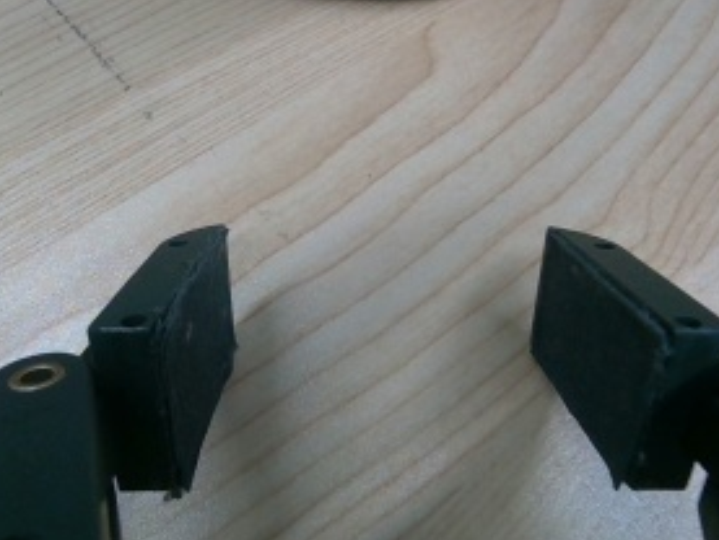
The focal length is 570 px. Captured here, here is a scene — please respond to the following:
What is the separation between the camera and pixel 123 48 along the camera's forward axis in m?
0.142

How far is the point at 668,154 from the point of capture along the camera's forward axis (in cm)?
13.2

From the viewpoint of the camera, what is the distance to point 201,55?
0.142 metres

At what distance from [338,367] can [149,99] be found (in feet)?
0.263

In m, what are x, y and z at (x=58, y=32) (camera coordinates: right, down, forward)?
(-0.077, -0.061, 0.144)

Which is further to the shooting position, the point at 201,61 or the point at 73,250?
the point at 201,61

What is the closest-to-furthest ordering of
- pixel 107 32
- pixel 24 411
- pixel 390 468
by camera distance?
1. pixel 24 411
2. pixel 390 468
3. pixel 107 32

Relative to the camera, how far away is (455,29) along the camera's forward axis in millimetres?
148

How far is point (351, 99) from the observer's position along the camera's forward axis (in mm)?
136

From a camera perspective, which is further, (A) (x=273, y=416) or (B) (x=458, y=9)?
(B) (x=458, y=9)

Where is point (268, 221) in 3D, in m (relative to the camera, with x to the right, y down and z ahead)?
(-0.019, -0.010, 0.120)

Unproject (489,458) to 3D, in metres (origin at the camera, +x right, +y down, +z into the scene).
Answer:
(0.023, 0.033, 0.098)

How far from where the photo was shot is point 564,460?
9.8cm

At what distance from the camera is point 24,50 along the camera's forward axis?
0.461ft

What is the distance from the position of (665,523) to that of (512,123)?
0.088 m

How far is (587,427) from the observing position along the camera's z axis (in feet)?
0.264

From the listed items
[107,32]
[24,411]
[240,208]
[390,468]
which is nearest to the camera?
[24,411]

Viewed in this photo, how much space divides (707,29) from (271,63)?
0.377 feet

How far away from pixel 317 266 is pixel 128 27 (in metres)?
0.086

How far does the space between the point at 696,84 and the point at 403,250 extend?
0.294ft

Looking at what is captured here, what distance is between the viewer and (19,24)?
0.475 feet

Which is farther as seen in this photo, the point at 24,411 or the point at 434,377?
the point at 434,377
